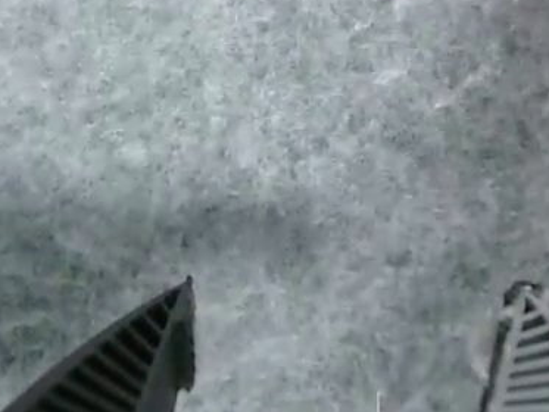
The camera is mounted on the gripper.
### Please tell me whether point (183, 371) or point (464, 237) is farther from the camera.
point (464, 237)

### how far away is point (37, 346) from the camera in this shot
142 mm

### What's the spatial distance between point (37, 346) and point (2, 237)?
25 mm

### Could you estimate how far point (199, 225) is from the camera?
160 mm

